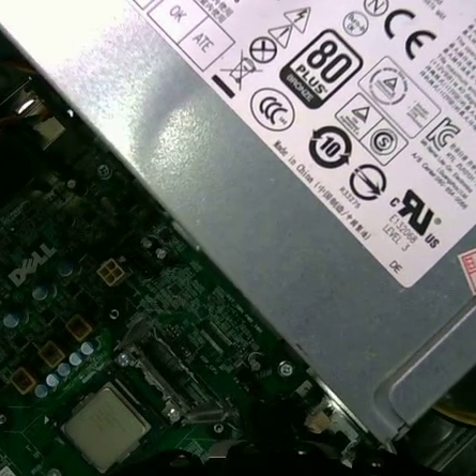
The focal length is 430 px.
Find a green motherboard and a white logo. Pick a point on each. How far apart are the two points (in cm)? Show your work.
Green motherboard: pixel (89, 348), depth ≈ 19.8 cm
White logo: pixel (30, 264), depth ≈ 20.9 cm
Difference across the image ≈ 5.1 cm
Depth difference = 20.9 − 19.8 = 1.1 cm
Total distance = √(difference across the image² + depth difference²) = √(5.1² + 1.1²) = 5.2 cm
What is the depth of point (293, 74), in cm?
6.9
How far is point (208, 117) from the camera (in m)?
0.069
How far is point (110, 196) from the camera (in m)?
0.211
